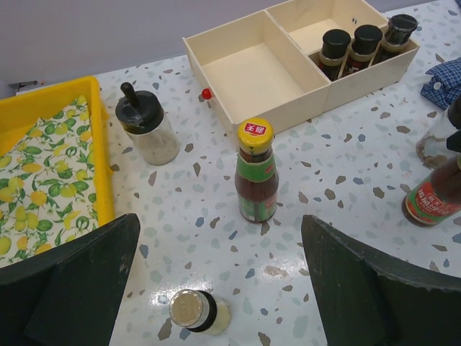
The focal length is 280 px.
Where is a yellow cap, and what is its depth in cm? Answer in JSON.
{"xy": [255, 130], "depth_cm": 25.2}
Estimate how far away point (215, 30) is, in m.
0.515
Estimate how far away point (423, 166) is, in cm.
42.8
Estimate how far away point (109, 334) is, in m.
0.113
